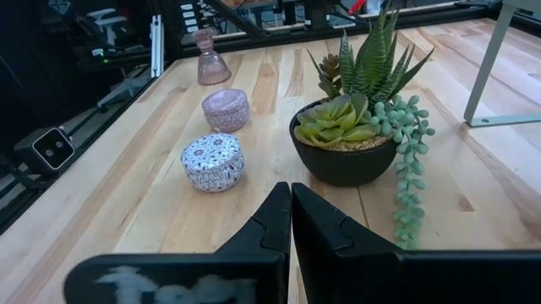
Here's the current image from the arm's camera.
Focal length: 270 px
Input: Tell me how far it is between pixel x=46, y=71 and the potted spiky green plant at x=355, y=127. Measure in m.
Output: 2.760 metres
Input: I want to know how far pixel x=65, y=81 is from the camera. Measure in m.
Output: 2.315 metres
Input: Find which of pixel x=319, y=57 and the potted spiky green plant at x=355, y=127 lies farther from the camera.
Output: pixel x=319, y=57
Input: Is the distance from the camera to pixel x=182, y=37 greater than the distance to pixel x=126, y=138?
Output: yes
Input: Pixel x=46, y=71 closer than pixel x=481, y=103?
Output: no
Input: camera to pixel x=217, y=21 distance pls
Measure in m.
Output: 0.697 metres
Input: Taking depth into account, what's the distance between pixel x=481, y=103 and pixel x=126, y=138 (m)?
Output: 0.484 metres
